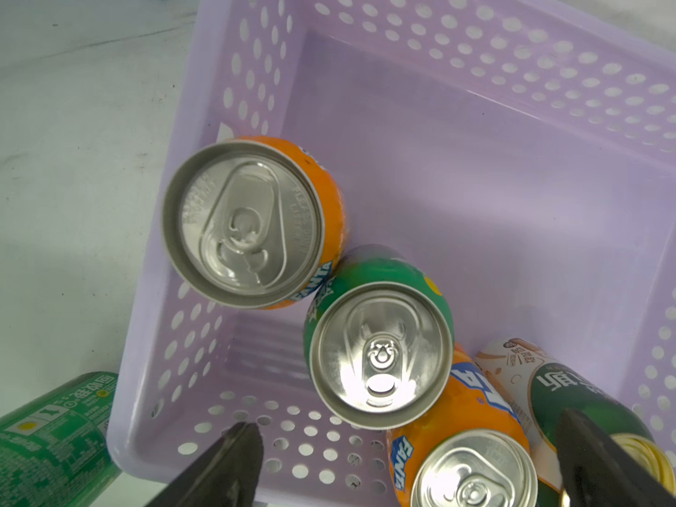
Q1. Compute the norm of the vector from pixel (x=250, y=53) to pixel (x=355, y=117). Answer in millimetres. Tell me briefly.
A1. The distance of pixel (x=250, y=53) from pixel (x=355, y=117) is about 74 millimetres.

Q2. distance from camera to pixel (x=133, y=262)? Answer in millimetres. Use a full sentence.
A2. Relative to the camera, pixel (x=133, y=262) sits at a depth of 240 millimetres.

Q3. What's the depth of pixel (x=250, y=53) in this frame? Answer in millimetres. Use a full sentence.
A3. In this image, the depth of pixel (x=250, y=53) is roughly 163 millimetres.

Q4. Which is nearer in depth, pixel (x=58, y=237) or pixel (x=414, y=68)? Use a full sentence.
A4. Comparing how far pixel (x=58, y=237) and pixel (x=414, y=68) are from the camera, the nearer is pixel (x=414, y=68).

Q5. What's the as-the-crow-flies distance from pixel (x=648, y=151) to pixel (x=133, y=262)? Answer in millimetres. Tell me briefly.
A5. The straight-line distance between pixel (x=648, y=151) and pixel (x=133, y=262) is 370 millimetres.

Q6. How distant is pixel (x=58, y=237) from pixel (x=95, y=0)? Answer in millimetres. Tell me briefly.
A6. The distance separating pixel (x=95, y=0) and pixel (x=58, y=237) is roughly 142 millimetres.

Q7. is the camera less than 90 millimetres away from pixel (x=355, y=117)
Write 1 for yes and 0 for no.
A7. 0

